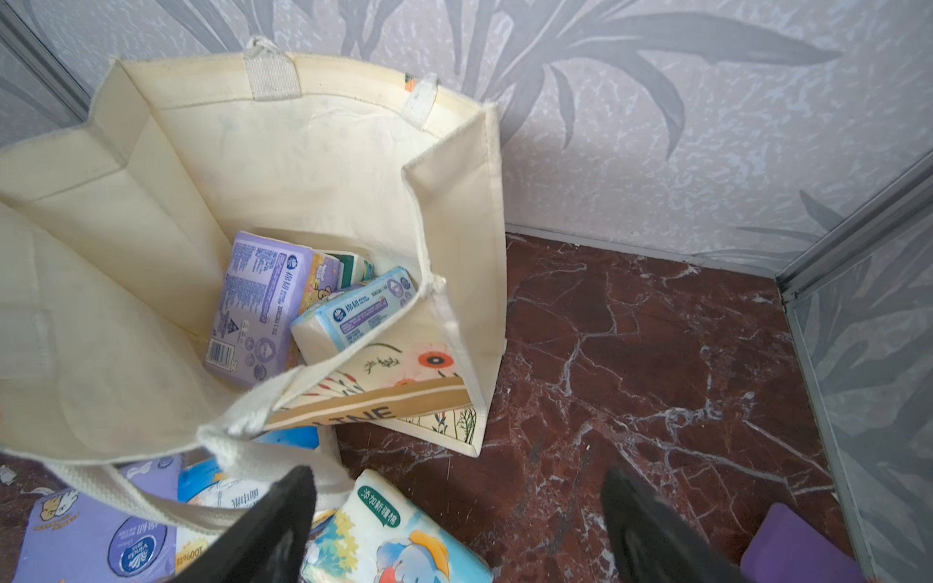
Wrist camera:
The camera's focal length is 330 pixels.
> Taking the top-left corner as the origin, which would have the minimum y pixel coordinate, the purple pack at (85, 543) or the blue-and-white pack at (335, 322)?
the blue-and-white pack
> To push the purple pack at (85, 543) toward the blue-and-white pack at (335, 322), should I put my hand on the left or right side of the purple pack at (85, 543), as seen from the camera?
left
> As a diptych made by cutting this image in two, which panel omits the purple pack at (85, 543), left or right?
right
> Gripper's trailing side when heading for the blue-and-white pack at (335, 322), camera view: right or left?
right
